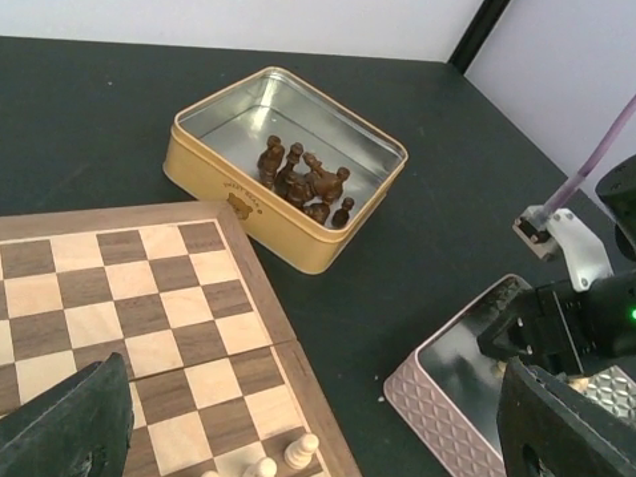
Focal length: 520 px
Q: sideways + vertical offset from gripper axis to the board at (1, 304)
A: left: 19.5 cm; down: 11.7 cm
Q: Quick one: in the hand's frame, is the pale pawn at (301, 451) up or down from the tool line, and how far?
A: down: 18.2 cm
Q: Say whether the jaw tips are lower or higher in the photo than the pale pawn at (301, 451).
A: higher
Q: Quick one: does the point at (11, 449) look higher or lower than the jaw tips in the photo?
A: lower
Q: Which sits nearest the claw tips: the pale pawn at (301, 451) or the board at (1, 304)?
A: pale pawn
